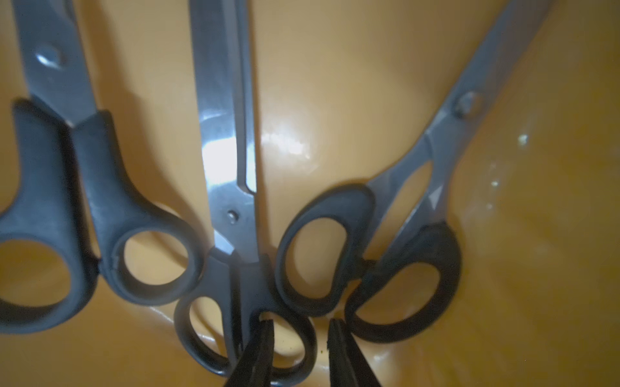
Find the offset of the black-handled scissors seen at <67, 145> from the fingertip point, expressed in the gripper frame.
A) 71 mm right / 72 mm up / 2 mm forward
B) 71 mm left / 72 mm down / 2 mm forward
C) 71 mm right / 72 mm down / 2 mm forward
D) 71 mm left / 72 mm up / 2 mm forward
D
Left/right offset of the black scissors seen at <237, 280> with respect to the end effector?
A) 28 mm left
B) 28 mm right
A
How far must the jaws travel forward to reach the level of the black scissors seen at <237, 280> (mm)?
6 mm
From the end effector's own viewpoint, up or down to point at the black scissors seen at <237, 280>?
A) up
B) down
A
